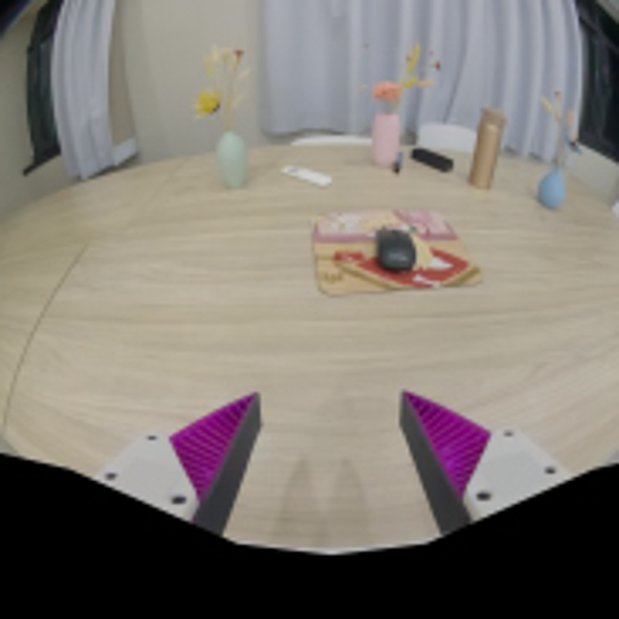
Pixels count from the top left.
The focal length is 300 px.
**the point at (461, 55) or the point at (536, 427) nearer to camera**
The point at (536, 427).

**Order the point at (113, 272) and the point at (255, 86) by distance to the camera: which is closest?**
The point at (113, 272).

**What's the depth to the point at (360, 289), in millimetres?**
Roughly 396 mm.

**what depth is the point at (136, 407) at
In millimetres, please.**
Roughly 287 mm.

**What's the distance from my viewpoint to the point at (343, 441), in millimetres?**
Roughly 266 mm.

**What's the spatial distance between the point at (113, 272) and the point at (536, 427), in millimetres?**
Roughly 681 mm.

